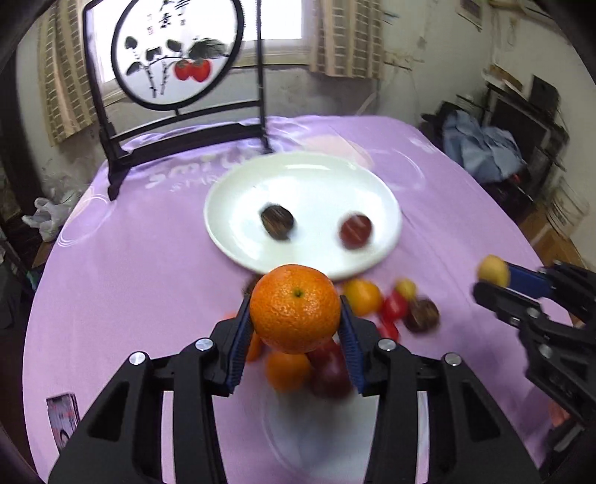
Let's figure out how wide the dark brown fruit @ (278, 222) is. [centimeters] 4.2 cm
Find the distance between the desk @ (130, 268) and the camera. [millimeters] 247 mm
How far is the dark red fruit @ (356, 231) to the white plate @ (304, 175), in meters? 0.165 m
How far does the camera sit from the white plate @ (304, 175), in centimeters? 36.4 cm
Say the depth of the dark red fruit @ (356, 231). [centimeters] 24.3 cm
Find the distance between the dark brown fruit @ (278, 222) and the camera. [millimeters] 251 mm
